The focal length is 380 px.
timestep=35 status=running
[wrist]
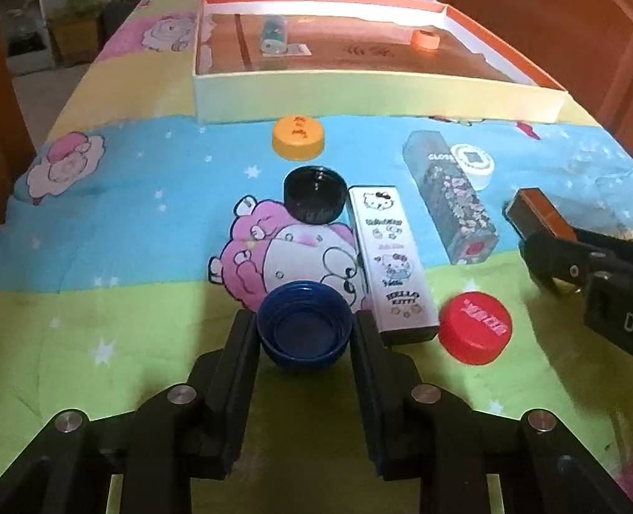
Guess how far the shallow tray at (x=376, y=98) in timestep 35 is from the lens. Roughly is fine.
230mm
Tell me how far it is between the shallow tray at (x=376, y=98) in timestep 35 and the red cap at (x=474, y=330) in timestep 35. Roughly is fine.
162mm
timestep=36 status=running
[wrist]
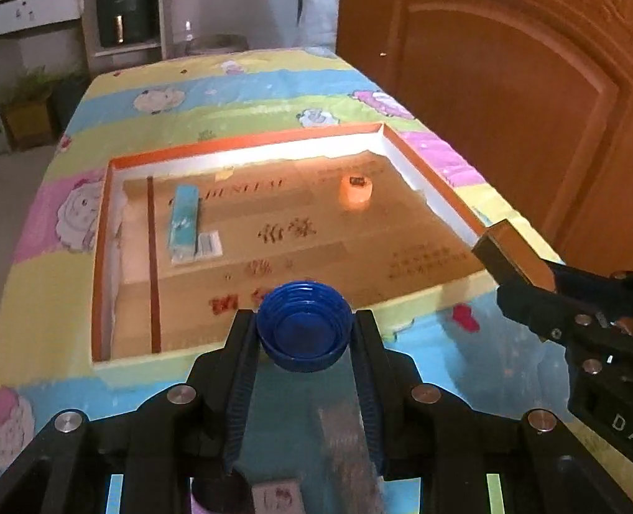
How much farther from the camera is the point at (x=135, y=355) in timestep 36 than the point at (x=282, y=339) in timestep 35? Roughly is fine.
88mm
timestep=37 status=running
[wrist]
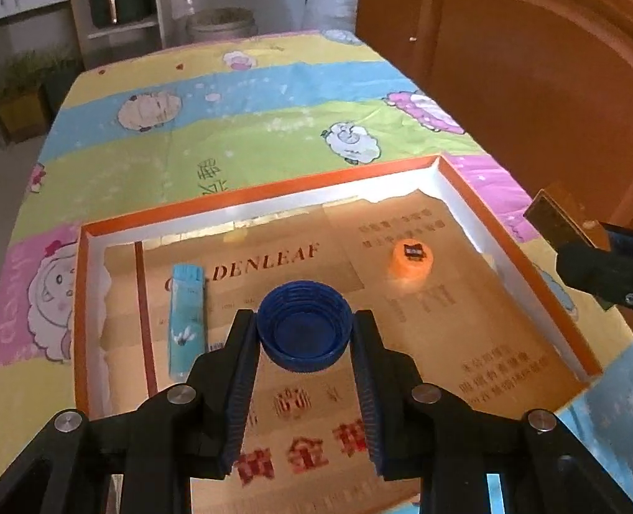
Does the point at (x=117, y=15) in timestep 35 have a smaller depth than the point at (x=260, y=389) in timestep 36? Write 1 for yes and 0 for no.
0
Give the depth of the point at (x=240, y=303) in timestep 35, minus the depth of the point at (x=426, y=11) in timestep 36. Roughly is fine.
-442mm
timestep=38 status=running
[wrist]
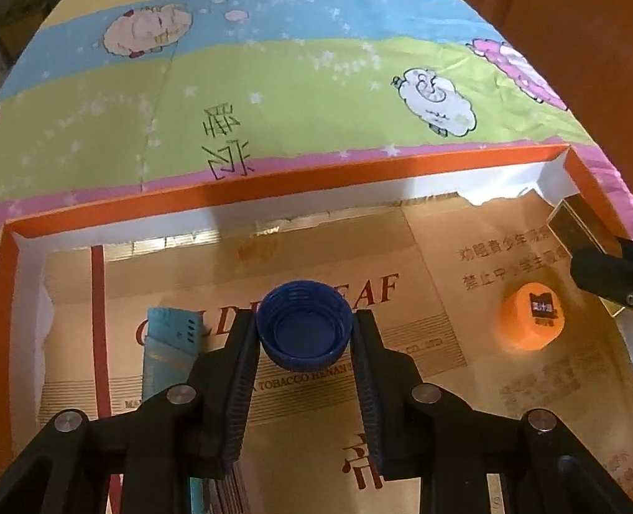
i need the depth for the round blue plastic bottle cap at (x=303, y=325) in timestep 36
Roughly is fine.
117mm
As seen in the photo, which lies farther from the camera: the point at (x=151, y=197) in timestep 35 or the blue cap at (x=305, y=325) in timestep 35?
the point at (x=151, y=197) in timestep 35
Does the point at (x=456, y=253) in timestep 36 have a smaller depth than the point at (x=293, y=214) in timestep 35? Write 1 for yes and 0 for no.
0
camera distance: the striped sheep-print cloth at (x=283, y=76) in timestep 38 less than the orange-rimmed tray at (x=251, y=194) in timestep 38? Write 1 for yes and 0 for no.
0
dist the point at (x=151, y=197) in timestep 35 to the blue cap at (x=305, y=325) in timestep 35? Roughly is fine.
106mm
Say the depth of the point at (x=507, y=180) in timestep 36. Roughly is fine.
620mm
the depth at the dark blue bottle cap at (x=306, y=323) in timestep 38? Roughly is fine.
122mm
